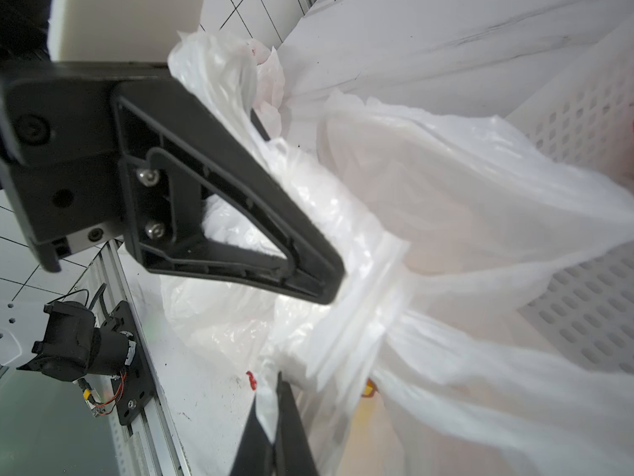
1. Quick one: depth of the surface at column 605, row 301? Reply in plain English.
It's about 0.250 m away.
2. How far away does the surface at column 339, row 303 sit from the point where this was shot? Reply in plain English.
Approximately 0.085 m.
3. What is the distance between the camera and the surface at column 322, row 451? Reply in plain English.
The depth is 0.085 m.
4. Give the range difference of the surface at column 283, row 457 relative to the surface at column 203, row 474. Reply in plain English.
About -0.245 m.
